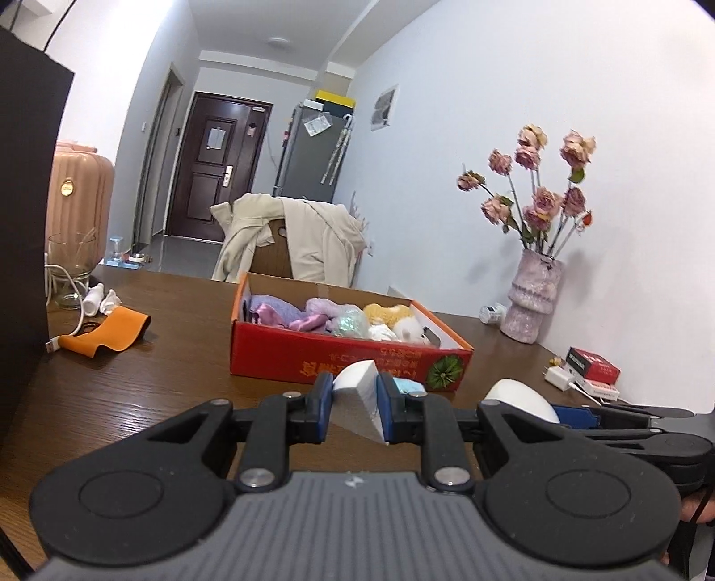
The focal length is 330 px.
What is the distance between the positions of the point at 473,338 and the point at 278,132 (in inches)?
174.21

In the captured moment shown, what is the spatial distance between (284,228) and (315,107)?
7.071ft

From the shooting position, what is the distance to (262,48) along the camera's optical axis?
10.377 feet

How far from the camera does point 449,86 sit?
1413 millimetres

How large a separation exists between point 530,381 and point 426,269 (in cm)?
96.3

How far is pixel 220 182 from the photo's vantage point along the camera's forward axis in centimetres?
421.0

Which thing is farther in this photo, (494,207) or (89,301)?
(494,207)

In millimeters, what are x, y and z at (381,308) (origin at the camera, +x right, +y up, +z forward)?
(45, -18, 613)

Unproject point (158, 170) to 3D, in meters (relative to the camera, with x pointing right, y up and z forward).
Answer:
(-2.388, 1.538, 3.287)

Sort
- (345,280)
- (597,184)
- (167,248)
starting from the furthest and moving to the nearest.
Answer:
(167,248) → (345,280) → (597,184)

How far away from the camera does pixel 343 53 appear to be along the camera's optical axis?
9.324 feet

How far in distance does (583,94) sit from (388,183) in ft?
4.522

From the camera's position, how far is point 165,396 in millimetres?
297

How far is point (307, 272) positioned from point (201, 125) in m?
4.002

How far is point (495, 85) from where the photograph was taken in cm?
109.7

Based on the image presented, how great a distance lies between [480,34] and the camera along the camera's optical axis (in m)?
1.170

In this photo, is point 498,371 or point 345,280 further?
point 345,280

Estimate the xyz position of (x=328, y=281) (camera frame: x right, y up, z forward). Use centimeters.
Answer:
(-10.5, 6.2, 124.5)

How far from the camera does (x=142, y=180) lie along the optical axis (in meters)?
2.945

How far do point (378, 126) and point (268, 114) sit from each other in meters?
2.629

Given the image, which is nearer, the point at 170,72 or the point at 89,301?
the point at 89,301

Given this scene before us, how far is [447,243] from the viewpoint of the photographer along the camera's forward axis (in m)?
1.362

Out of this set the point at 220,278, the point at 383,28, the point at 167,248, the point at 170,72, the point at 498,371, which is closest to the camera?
the point at 498,371
